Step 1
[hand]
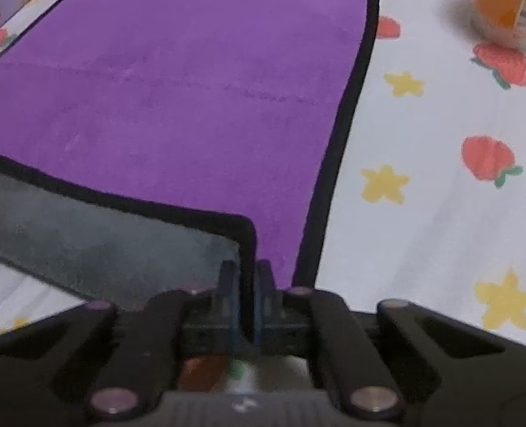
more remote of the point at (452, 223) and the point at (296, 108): The point at (296, 108).
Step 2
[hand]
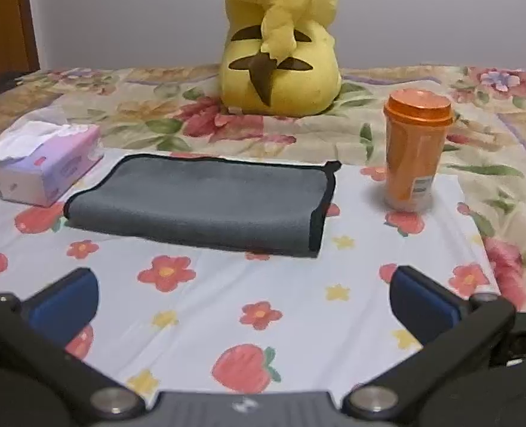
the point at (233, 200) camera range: 53cm.
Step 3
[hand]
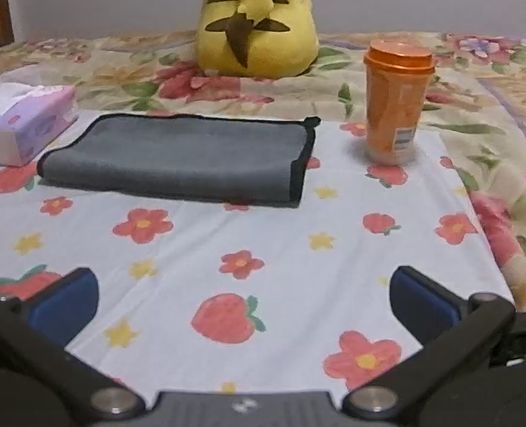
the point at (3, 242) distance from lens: 39cm.
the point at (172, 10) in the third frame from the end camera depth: 32cm.
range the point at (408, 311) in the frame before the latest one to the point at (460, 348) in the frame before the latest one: 5cm.
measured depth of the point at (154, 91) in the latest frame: 77cm.
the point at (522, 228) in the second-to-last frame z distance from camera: 50cm.
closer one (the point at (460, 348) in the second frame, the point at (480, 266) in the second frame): The point at (460, 348) in the second frame.
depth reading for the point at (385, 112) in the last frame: 48cm.
